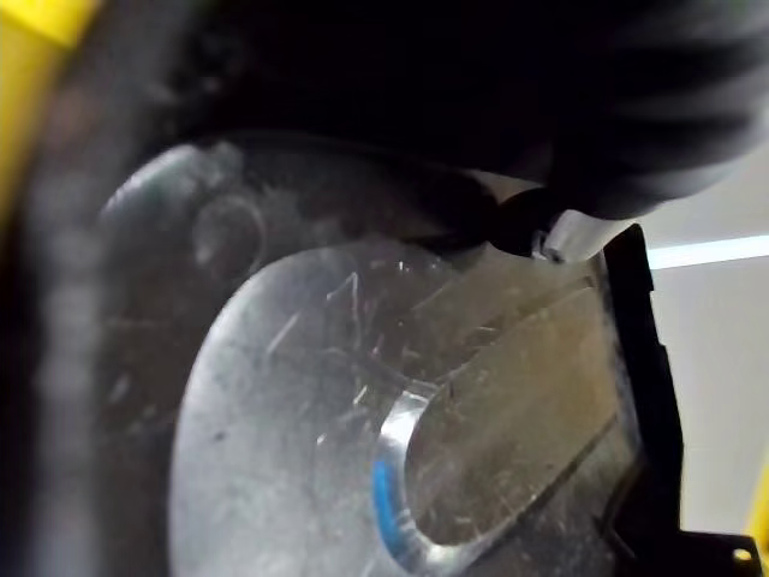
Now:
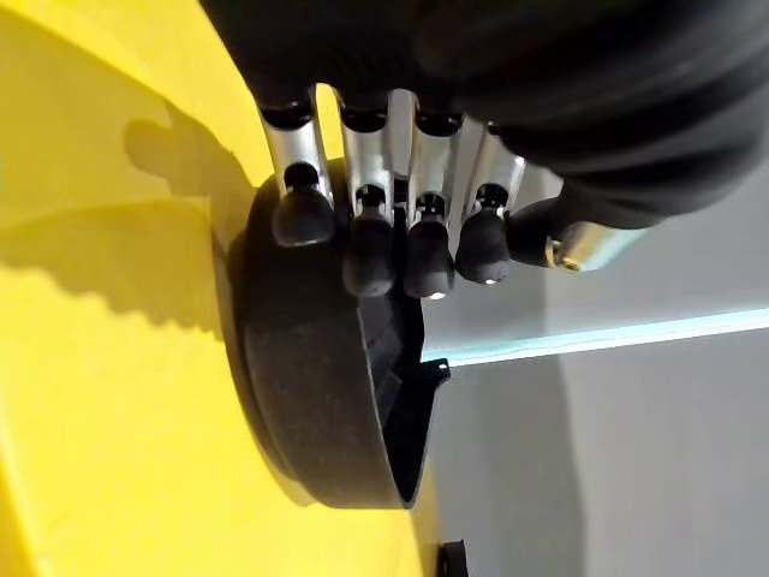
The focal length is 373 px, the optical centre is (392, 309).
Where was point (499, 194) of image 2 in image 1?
moved
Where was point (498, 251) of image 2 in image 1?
moved
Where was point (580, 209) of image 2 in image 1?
on the gripper
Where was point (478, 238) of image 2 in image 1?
moved
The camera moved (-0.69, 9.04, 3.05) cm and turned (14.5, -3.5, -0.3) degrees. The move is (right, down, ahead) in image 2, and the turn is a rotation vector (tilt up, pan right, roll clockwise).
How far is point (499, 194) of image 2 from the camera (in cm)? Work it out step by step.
In image 1: it moved, so can't triangulate
Depth ≈ 11.3 cm
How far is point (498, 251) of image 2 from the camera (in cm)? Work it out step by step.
In image 1: it moved, so can't triangulate
Depth ≈ 11.1 cm
